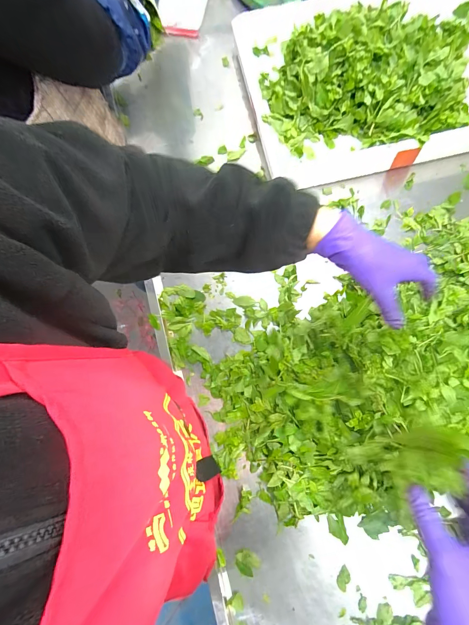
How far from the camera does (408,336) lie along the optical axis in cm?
44.7

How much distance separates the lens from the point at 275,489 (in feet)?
1.490

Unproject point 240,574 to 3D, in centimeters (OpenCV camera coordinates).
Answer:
(1.4, 44.1, 44.5)

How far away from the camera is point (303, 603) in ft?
1.367

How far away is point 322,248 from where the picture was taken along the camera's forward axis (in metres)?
0.316

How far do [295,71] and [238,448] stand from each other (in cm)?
76.0

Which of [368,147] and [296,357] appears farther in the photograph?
[368,147]

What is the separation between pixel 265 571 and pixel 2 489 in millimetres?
477

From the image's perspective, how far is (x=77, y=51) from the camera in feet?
1.560

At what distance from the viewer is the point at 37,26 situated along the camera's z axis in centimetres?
43.1

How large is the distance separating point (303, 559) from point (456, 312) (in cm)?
51.2

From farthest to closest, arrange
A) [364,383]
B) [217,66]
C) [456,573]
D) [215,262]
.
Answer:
1. [217,66]
2. [364,383]
3. [215,262]
4. [456,573]

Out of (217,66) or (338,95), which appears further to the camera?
(217,66)

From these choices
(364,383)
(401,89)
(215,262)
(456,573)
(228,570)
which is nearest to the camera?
(456,573)

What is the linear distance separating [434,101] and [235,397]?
71.4cm

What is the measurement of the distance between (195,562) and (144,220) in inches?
16.73

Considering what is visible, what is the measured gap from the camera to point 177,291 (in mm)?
626

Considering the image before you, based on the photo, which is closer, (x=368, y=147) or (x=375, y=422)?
(x=375, y=422)

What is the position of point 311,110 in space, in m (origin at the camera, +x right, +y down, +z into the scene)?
(0.171, -0.409, 0.652)

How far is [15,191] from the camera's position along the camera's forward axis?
7.74 inches

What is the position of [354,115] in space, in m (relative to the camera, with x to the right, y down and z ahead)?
(0.257, -0.396, 0.631)

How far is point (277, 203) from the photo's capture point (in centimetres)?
29.6

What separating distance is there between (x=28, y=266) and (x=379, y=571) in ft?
2.018
